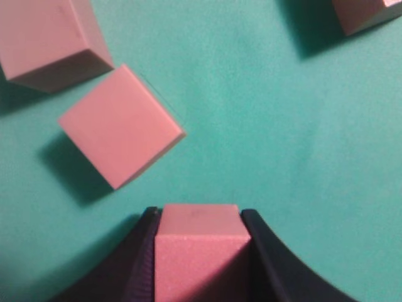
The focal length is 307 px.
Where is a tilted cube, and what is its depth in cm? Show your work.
Pixel: (120, 126)
Endpoints: (86, 157), (155, 98)
Size in pixels = sqrt((155 - 86)**2 + (157 - 98)**2) = 91 px
Actual size ~ 3.0 cm
Distance = focal length * actual size / size in pixels = 307 * 3.0 / 91 = 10.1 cm
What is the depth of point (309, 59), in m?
0.131
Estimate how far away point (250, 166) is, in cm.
13.2
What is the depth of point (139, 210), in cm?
13.2
